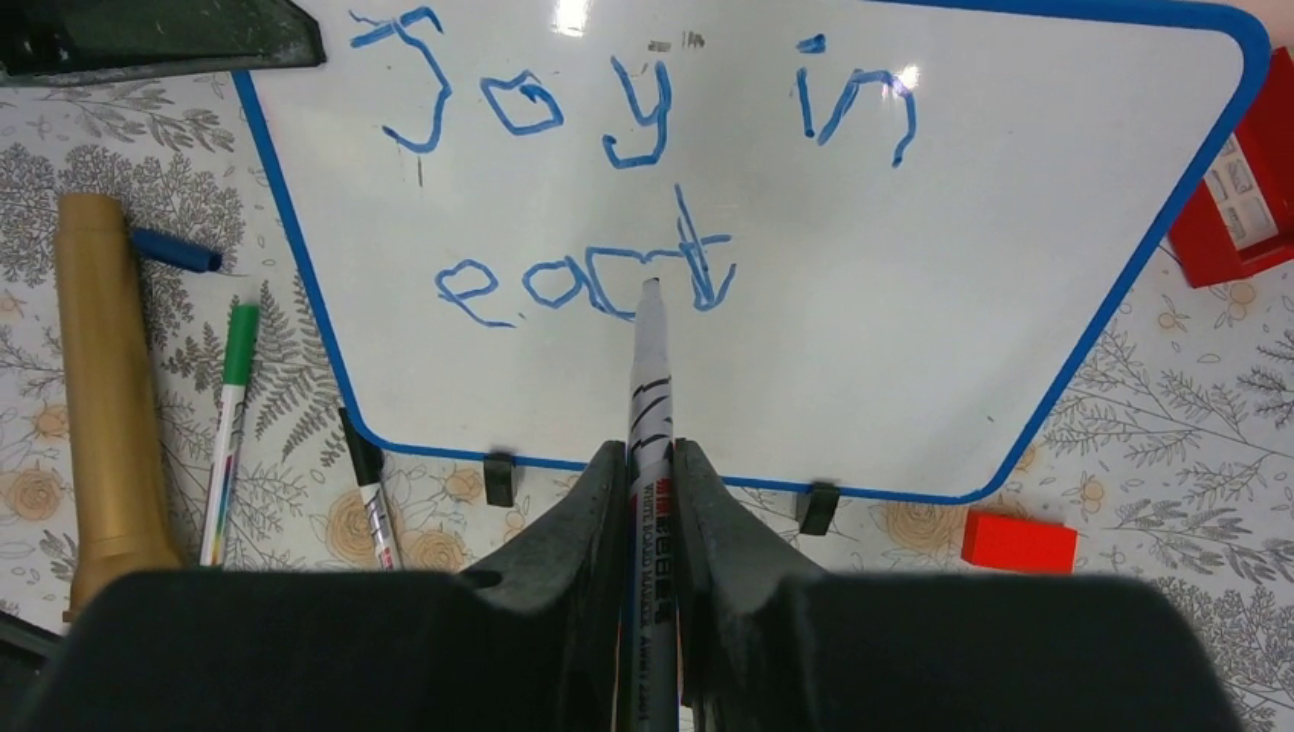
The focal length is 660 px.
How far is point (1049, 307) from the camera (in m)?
0.234
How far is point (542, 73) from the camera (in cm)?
19.4
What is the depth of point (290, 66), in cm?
19.3
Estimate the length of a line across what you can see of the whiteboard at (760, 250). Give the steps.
True size: about 30.1 cm
Edge pixels: (293, 250), (1149, 250)
Size in pixels = 1149 - 293 = 856 px
